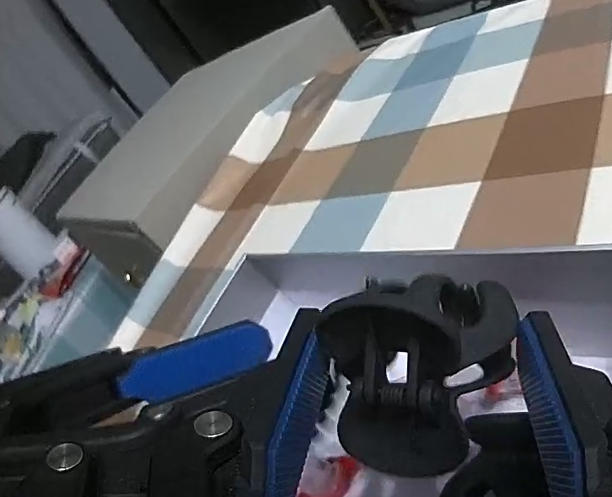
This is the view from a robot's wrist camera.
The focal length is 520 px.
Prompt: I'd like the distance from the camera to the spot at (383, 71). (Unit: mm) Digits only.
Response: 454

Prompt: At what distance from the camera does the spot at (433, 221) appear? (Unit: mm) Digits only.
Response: 269

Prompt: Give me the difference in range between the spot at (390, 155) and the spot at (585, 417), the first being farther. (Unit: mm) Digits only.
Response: 270

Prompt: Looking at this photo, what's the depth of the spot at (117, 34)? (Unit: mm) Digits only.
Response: 2709

